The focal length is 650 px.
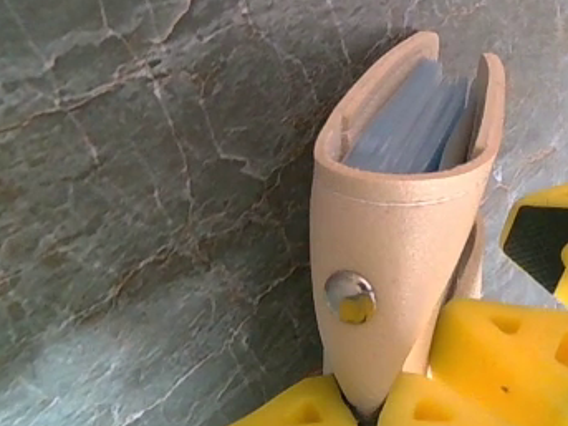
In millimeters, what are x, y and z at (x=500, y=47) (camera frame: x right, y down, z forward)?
(55, -42, 158)

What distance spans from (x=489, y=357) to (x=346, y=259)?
3.1 centimetres

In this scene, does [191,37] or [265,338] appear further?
[265,338]

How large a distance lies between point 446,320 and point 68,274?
0.187 feet

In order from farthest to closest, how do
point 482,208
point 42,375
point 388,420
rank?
1. point 482,208
2. point 42,375
3. point 388,420

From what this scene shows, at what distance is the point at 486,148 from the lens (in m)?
0.086

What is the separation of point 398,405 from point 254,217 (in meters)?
0.047

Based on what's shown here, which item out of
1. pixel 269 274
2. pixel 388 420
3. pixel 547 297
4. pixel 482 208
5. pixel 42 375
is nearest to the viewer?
pixel 388 420

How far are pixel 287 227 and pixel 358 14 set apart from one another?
0.042m

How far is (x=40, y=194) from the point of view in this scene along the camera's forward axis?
8.8 cm

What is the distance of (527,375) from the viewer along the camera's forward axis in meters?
0.088

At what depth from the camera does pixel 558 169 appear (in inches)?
8.46

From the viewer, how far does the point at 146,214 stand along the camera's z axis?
0.101 m

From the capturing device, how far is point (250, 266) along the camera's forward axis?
0.398 feet

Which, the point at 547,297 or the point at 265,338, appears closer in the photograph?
the point at 265,338

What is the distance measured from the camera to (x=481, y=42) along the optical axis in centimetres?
15.1

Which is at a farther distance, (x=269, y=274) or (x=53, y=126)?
(x=269, y=274)

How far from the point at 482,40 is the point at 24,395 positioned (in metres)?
0.120

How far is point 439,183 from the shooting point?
74 millimetres

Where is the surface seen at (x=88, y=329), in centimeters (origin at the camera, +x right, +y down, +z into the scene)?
(-2.9, 1.7, 10.1)

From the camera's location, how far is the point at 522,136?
7.28 inches

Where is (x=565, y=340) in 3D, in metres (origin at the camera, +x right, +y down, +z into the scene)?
(0.042, 0.019, 0.094)
